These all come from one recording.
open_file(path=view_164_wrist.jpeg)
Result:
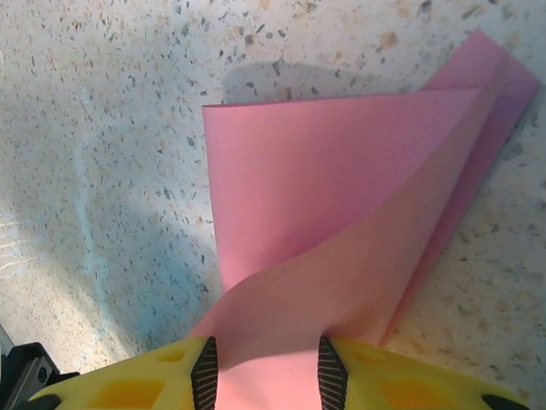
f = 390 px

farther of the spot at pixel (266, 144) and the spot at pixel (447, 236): the spot at pixel (266, 144)
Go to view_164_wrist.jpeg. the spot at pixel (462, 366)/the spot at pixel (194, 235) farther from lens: the spot at pixel (194, 235)
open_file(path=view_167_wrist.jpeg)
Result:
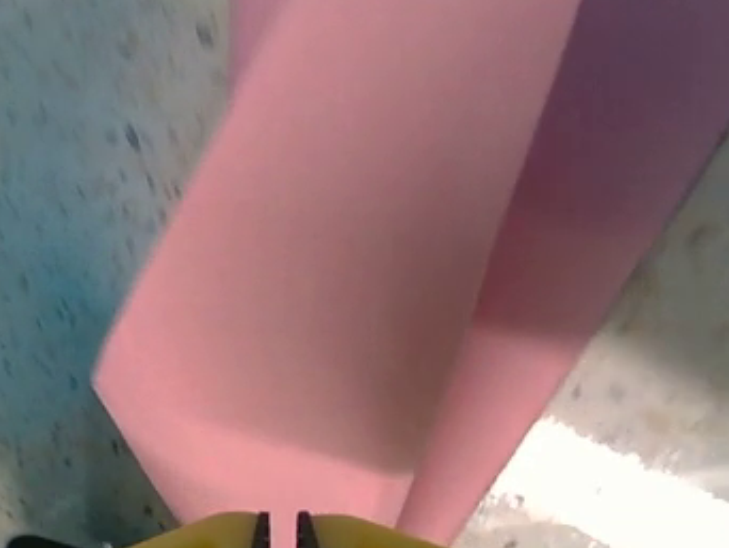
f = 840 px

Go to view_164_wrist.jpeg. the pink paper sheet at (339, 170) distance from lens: 89 millimetres
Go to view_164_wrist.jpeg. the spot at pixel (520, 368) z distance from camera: 76 millimetres
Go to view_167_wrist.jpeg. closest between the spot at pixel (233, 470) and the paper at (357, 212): the paper at (357, 212)
